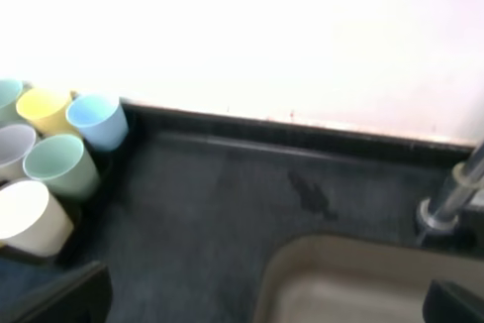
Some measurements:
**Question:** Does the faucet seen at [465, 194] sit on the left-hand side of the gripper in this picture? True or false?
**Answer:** False

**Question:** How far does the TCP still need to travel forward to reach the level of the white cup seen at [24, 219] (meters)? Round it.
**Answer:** 0.23

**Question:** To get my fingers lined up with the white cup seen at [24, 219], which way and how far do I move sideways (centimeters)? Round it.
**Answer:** 29 left

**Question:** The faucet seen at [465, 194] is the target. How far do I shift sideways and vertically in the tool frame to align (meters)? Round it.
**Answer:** 0.23 right; 0.13 down

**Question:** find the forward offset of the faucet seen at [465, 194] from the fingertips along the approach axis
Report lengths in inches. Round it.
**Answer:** 10

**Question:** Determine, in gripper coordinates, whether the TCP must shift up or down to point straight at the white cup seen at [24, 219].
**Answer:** down

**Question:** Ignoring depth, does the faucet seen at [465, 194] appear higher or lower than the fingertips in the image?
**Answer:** Higher

